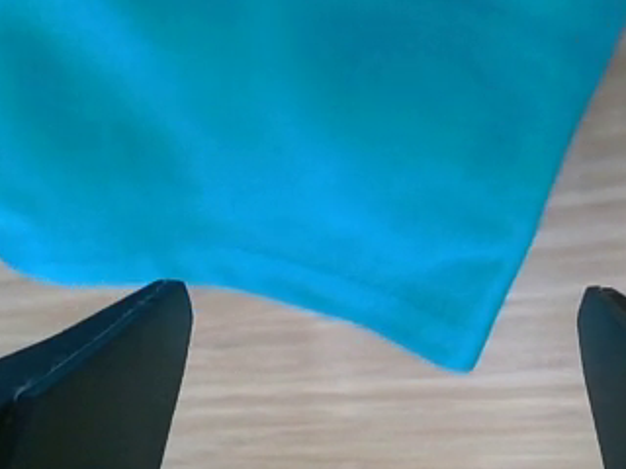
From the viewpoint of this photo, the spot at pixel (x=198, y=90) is seventeen centimetres away.
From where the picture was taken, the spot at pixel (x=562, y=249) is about seventeen centimetres away.
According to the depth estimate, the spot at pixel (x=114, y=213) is twenty centimetres from the camera.
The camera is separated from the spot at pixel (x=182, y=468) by thirty-one centimetres.
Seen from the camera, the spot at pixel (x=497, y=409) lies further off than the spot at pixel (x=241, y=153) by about four centimetres.
